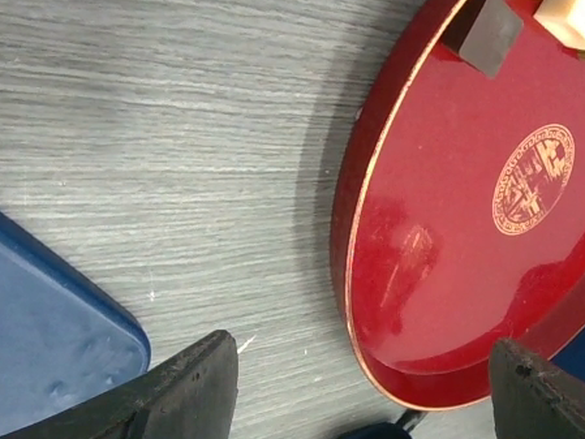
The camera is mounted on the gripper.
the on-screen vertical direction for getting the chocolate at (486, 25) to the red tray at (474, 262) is down
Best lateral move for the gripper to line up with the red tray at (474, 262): right.
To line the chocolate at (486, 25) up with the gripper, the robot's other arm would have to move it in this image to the left.
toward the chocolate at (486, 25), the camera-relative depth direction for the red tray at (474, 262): closer
